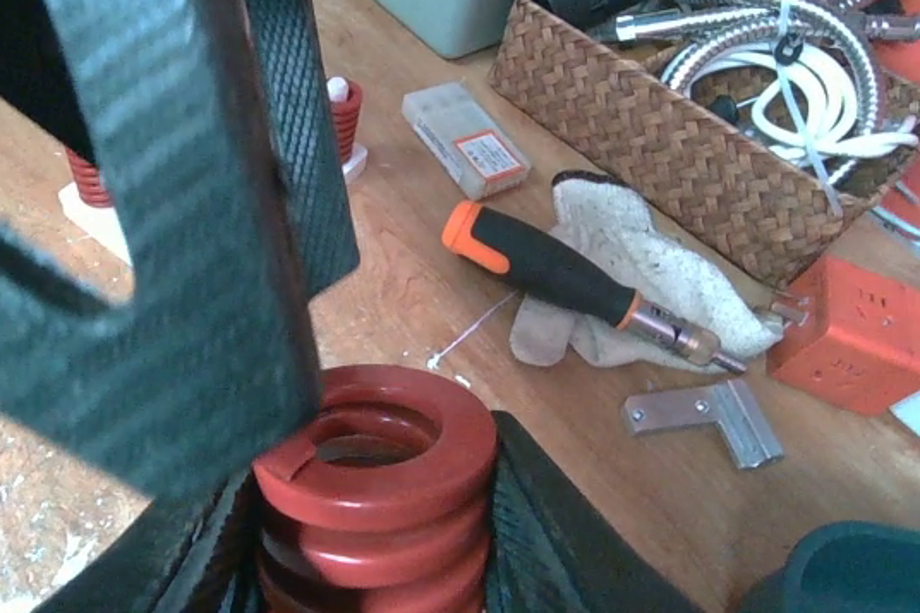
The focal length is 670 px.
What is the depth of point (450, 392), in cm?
8.7
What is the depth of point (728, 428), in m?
0.36
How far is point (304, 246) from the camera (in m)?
0.10
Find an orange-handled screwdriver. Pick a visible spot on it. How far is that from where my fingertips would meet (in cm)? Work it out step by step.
Where the fingertips would meet: pixel (374, 444), depth: about 9.6 cm
Orange-handled screwdriver: pixel (539, 265), depth: about 38.3 cm
Ahead = object depth - fingertip depth = 38.3 - 9.6 = 28.7 cm
Right of the fingertips: about 9.7 cm
Down from the fingertips: about -0.4 cm
Total distance = sqrt(ahead^2 + right^2 + down^2) = sqrt(28.7^2 + 9.7^2 + (-0.4)^2) = 30.3 cm
